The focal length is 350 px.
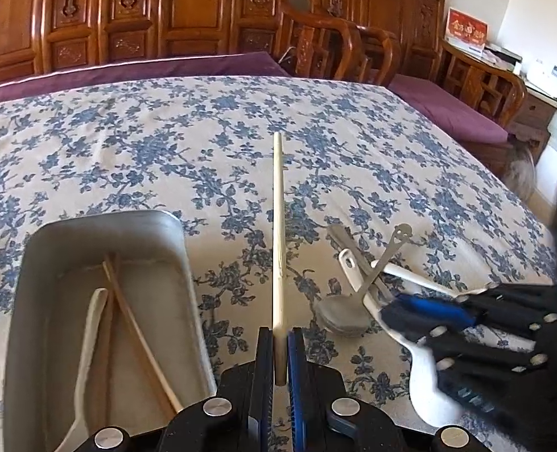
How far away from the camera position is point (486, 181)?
1.677ft

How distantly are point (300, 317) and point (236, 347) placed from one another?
5.6 cm

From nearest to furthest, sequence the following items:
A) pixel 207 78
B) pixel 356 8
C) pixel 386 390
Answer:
1. pixel 386 390
2. pixel 207 78
3. pixel 356 8

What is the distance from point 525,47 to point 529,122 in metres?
0.542

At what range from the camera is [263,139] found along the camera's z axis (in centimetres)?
46.9

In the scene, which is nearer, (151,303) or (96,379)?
(96,379)

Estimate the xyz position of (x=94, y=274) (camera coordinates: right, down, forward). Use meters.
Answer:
(-0.151, 0.037, 0.257)

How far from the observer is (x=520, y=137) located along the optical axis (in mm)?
1341

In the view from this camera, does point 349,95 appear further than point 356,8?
No

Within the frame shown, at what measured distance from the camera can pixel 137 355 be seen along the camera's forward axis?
0.215 m

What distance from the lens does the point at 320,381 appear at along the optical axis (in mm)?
89

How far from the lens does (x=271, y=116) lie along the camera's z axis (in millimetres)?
535

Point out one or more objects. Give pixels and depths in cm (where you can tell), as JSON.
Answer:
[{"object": "pale chopstick", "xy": [278, 228]}, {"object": "metal tray", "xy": [19, 319], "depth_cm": 17.0}, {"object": "blue-flowered cloth", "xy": [145, 148], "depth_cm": 41.6}, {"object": "white fork", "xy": [82, 365], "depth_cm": 18.9}]

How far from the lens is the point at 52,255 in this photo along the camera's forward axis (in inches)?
9.02

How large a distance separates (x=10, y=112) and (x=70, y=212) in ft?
1.246

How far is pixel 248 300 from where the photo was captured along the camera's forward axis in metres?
0.268

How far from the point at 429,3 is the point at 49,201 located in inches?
67.48

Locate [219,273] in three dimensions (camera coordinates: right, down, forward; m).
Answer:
(-0.048, 0.039, 0.283)
